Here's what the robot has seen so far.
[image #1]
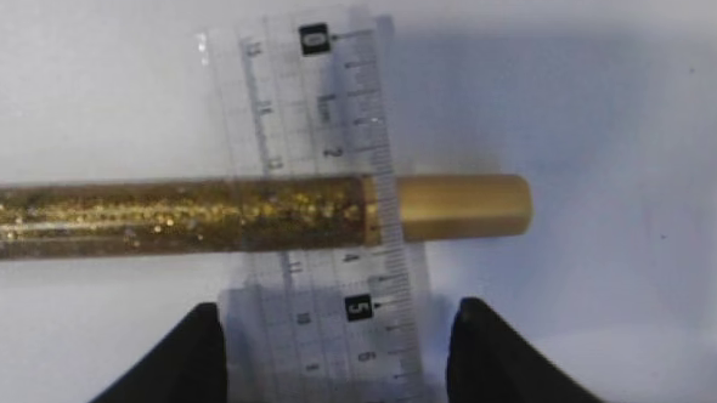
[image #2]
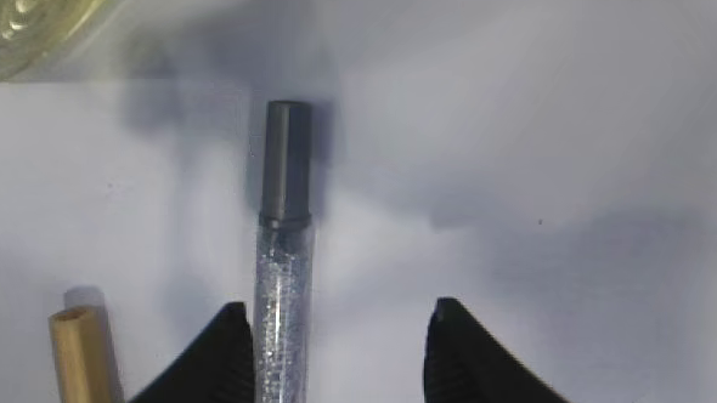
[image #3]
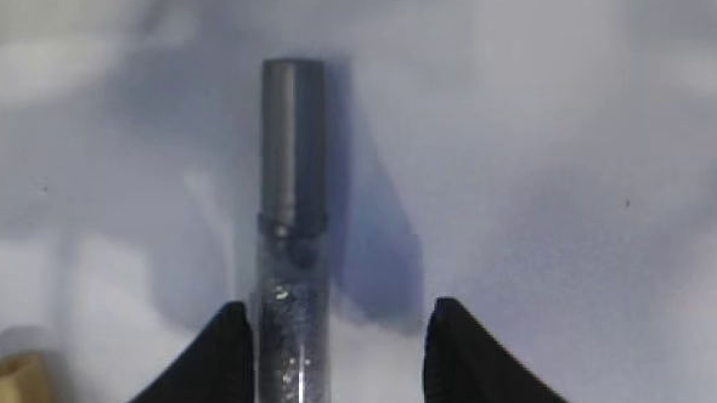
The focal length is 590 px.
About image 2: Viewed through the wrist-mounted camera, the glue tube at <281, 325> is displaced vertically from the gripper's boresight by 2.8 cm down.
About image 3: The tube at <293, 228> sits 2.2 cm from the gripper's fingertips.
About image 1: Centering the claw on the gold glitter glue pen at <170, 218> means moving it 3.1 cm left and 2.2 cm up.
